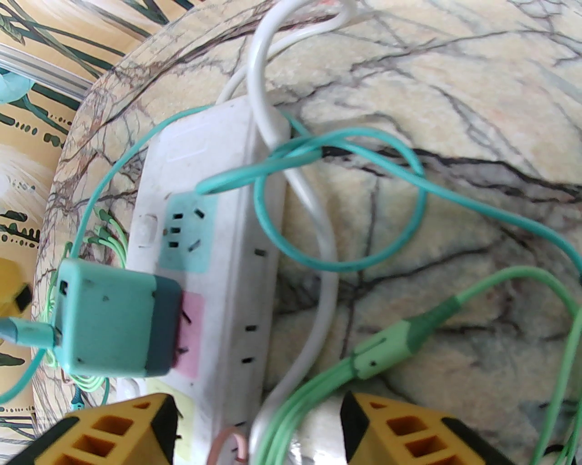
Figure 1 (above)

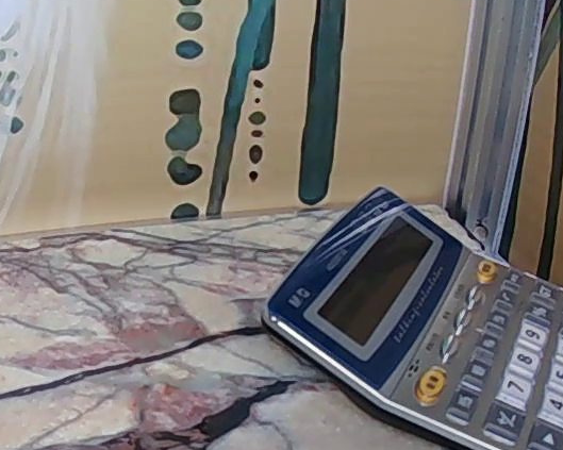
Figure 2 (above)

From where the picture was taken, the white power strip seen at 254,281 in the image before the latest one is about eleven centimetres away.
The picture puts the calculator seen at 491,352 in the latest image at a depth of thirty centimetres.
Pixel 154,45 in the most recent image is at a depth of forty-two centimetres.
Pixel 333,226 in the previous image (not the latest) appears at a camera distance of twelve centimetres.
